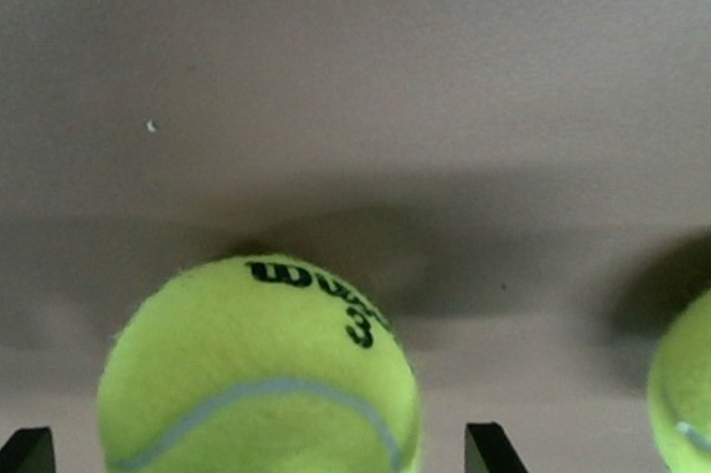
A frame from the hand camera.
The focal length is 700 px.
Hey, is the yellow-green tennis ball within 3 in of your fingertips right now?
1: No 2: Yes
2

